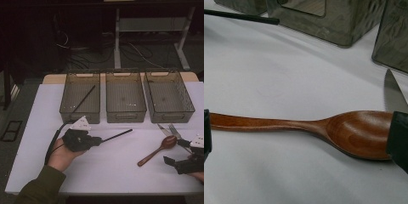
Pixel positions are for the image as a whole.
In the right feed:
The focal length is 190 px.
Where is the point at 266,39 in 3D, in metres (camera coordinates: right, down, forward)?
(-0.057, -0.091, 0.263)

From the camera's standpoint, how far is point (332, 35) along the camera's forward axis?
23.4cm

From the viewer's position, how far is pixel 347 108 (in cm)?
17.4

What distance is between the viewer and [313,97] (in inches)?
7.27

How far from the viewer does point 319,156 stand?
5.68 inches

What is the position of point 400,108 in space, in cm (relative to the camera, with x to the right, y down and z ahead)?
(8.0, 0.5, 17.0)

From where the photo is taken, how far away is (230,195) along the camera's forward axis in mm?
125

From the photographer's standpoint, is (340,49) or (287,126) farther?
(340,49)

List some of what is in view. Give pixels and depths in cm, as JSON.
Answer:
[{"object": "knife", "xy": [394, 94], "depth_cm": 18.1}, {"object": "spoon", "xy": [303, 127], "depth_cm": 15.1}]

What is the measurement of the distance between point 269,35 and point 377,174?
22.8 cm

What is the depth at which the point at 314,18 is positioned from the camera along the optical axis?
0.773ft

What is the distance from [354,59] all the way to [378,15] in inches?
3.20

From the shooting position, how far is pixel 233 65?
0.742 feet

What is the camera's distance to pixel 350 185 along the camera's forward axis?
13.0cm

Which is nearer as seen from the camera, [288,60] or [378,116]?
[378,116]

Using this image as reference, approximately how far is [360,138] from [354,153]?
0.011 meters

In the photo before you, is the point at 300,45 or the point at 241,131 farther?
the point at 300,45

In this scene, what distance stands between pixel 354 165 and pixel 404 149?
0.208 ft
